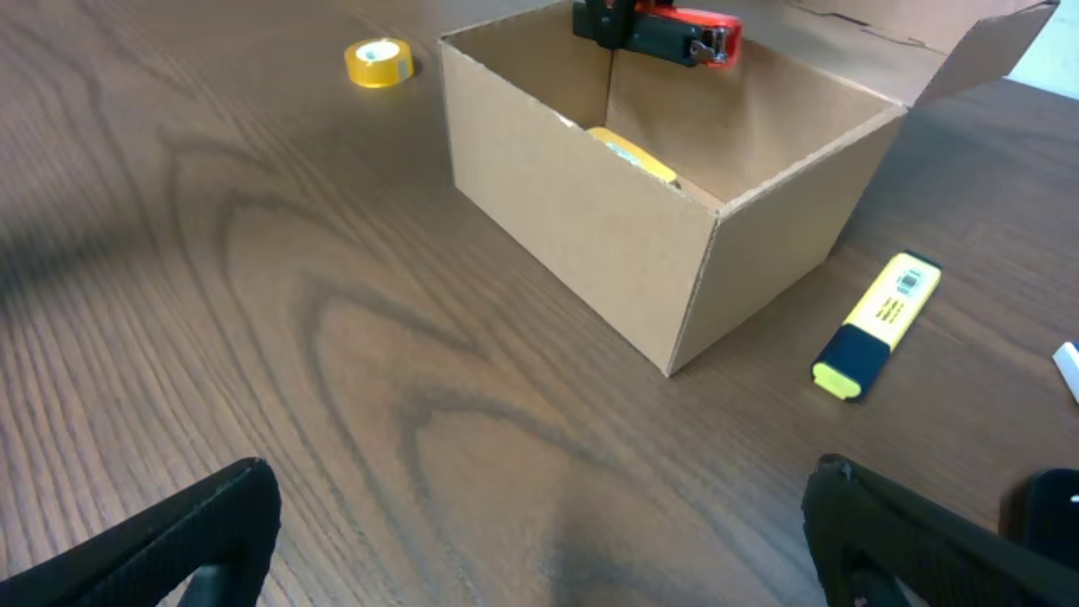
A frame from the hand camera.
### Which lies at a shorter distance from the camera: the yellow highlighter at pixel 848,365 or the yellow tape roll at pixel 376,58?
Pretty sure it's the yellow highlighter.

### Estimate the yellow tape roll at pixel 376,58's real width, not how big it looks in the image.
I'd estimate 55 millimetres.

